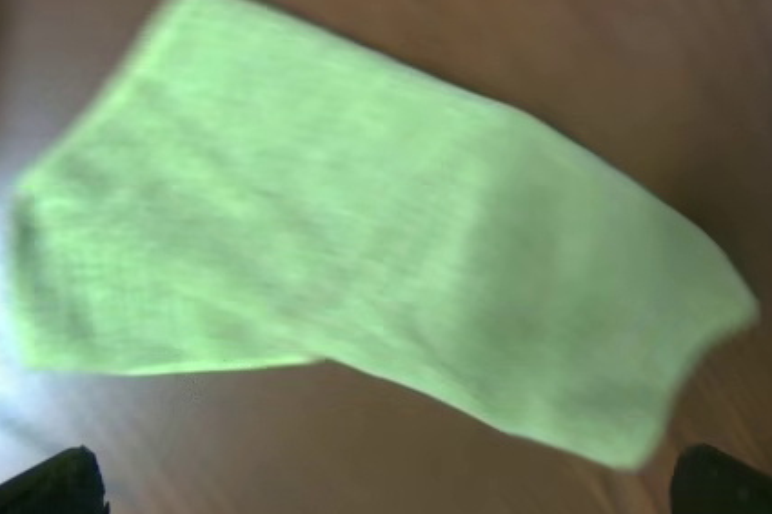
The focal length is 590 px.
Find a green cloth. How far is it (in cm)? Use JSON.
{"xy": [293, 207], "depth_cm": 27.8}
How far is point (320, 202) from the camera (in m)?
0.279
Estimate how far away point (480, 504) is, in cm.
30.3
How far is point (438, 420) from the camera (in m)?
0.296
